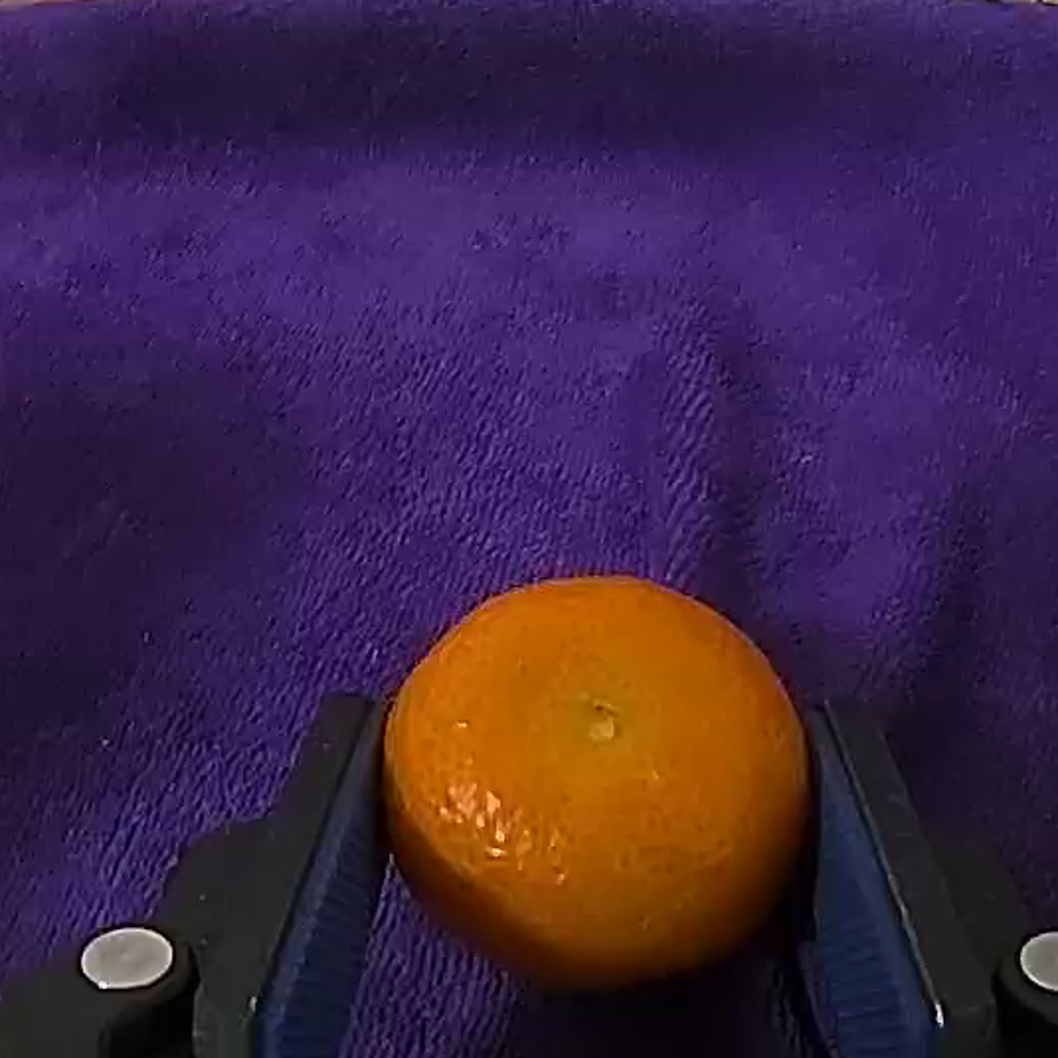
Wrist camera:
In the depth comparison of the orange at column 598, row 784 and the purple towel at column 50, row 400, the closer one is the orange.
The width of the orange at column 598, row 784 is 38 mm.
